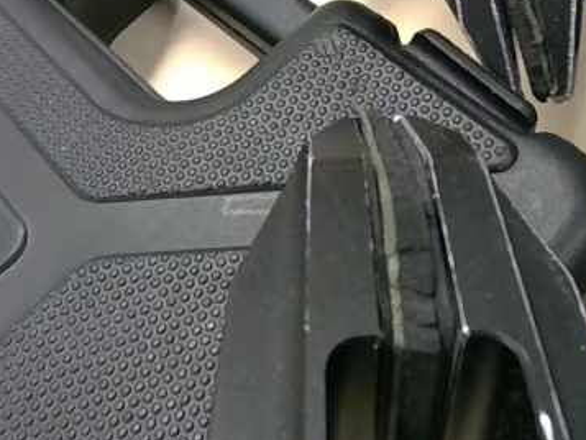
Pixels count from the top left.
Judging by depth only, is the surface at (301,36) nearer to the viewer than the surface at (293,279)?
Nope
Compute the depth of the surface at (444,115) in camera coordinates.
114 mm
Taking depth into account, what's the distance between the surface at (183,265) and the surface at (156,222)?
11 mm
